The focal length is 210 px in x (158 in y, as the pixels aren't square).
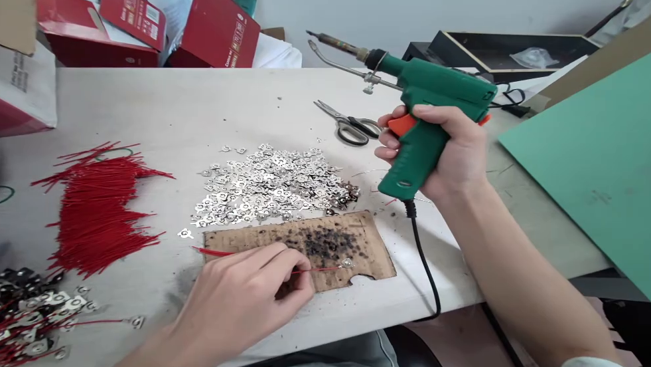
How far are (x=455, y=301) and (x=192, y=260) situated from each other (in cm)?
30.8

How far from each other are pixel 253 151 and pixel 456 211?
278mm

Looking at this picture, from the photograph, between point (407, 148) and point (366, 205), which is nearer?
point (407, 148)

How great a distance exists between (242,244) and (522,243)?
0.936 feet

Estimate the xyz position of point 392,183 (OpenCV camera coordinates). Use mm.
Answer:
(70, 1, 230)

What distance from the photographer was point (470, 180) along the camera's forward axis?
20.7 centimetres

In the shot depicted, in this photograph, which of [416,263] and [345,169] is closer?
[416,263]

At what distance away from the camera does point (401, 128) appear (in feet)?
0.74

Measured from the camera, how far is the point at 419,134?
218 millimetres

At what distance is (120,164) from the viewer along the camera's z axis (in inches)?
10.21

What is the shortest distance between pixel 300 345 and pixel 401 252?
0.17 meters

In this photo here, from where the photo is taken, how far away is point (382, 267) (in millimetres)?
237

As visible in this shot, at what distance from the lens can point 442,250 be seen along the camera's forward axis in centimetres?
27.5

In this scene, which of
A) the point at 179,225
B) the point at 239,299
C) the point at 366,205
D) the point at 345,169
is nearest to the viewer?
the point at 239,299

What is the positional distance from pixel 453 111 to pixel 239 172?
0.25 meters

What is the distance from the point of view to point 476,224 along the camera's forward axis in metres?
0.22

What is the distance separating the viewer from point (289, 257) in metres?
0.18

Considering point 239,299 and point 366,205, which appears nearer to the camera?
point 239,299

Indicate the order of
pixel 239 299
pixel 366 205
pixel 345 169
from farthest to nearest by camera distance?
pixel 345 169 > pixel 366 205 > pixel 239 299

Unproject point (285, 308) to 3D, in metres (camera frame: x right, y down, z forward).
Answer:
(-0.033, 0.140, 0.161)

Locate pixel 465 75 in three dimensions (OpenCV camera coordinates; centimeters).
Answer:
(12.0, -12.2, 20.8)

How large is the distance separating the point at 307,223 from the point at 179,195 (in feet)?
0.55

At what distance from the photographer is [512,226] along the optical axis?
21.1 cm
